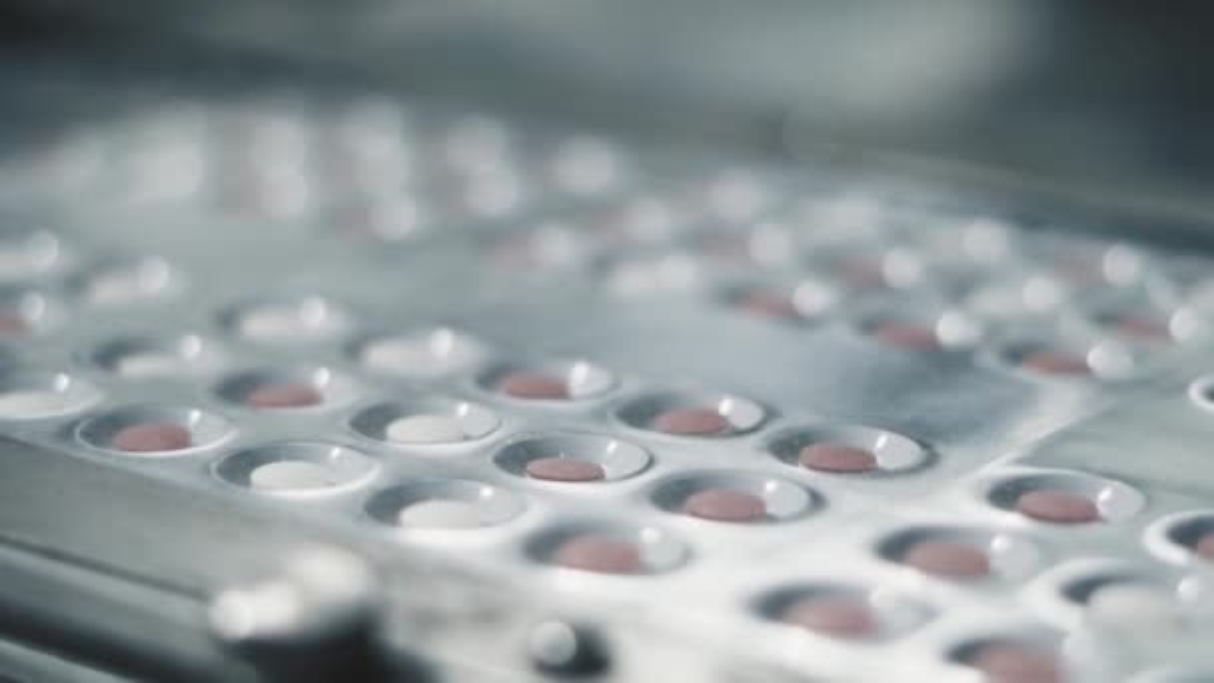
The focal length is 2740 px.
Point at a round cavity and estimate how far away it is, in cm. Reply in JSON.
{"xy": [843, 612], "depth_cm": 18.1}
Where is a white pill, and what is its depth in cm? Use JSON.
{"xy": [1133, 608], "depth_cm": 18.1}
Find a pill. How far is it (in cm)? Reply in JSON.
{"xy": [947, 560], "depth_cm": 18.9}
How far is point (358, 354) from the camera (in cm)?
23.8
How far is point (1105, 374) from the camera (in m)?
0.232
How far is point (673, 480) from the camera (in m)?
0.205
